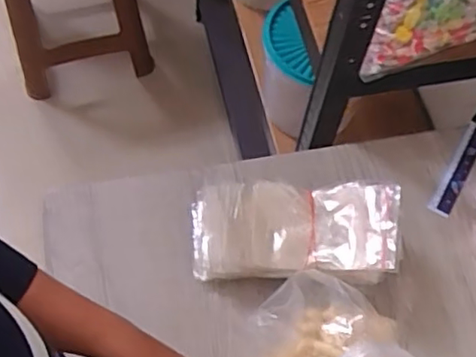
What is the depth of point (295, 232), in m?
0.656
